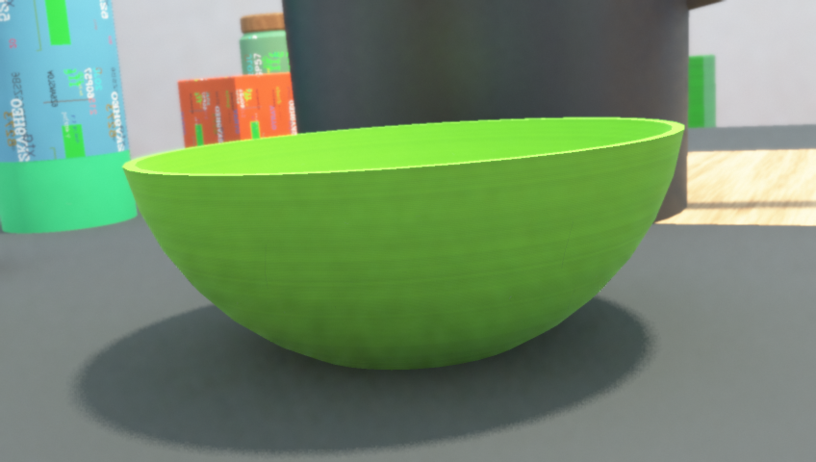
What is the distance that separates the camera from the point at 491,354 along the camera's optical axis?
0.232 metres

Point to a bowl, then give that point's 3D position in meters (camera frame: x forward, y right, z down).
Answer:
(409,230), at (0.185, 0.000, 0.000)

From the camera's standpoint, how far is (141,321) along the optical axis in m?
0.296

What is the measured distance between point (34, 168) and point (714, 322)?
38.8cm

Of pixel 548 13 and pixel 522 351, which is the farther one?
pixel 548 13

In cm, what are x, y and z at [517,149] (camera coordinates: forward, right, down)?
(31.1, 3.7, -2.8)

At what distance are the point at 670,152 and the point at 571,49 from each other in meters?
0.164

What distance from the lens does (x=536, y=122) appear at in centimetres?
30.7

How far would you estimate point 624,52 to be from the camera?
1.247 ft

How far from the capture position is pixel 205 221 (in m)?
0.199

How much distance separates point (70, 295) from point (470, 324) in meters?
0.195

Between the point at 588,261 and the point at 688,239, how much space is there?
0.175 meters

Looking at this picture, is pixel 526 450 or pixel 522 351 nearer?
pixel 526 450

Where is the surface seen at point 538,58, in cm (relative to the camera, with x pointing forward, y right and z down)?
(36.8, 5.2, -7.0)

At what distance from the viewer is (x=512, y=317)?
20.9 cm

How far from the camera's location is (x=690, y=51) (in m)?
3.190

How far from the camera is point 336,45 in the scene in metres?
0.394
